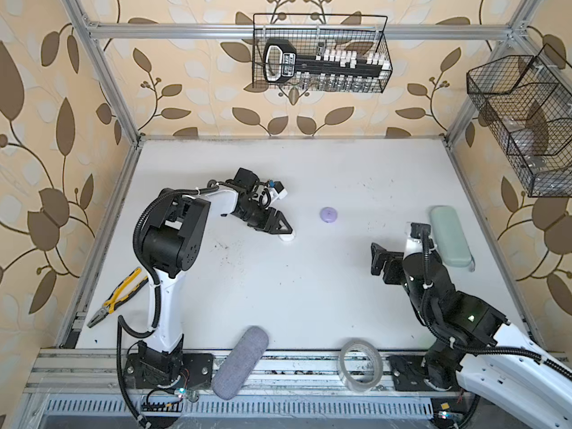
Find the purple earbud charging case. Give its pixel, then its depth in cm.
(328, 214), 100.0 cm
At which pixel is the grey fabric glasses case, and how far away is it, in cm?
(249, 348), 75.2 cm
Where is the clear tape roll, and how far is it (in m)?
(352, 384), 0.709 m
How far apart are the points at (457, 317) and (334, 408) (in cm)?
35.3
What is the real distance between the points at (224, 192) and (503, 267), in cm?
83.9
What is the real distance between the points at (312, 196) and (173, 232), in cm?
57.6
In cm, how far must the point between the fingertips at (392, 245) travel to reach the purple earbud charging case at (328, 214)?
24.4
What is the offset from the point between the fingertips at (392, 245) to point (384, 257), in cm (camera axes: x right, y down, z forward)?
-4.8, 0.6, -8.5
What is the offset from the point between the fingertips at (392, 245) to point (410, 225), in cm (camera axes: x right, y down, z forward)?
0.1, -6.4, -9.9
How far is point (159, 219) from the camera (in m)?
0.578
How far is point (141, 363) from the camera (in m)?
0.668
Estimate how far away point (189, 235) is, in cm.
56.0
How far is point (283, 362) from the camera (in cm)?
77.6
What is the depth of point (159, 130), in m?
1.251
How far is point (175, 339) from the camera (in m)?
0.655
